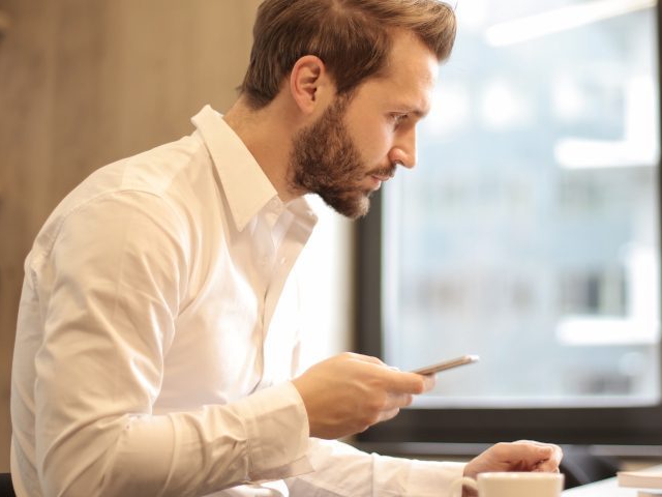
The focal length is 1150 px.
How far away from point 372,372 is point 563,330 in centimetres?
186

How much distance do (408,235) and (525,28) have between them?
656 mm

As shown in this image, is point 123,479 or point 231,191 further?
point 231,191

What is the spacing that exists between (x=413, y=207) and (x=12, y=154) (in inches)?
44.1

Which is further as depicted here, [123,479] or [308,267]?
[308,267]

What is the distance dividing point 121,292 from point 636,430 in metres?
1.96

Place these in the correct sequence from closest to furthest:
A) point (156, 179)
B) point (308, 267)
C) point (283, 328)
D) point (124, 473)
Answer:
point (124, 473) < point (156, 179) < point (283, 328) < point (308, 267)

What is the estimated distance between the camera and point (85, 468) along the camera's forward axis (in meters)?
1.20

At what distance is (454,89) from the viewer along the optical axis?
3.20 metres

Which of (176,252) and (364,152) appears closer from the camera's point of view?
(176,252)

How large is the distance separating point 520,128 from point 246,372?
1.75 meters

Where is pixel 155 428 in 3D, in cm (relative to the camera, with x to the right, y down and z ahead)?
(-18, 19, 122)

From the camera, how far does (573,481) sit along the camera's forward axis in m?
2.15

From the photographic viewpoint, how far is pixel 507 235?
3102 millimetres

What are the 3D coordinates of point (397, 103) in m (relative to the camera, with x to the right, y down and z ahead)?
(0.10, -0.21, 1.64)

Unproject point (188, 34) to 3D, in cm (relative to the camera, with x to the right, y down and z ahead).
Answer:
(-38, -57, 308)

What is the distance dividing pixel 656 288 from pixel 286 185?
61.6 inches

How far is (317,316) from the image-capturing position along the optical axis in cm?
299

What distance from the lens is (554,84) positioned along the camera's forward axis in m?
3.08

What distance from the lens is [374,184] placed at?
5.60ft

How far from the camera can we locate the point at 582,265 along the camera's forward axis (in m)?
3.01

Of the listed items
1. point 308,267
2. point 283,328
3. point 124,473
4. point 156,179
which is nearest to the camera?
point 124,473

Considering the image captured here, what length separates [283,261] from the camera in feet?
5.41
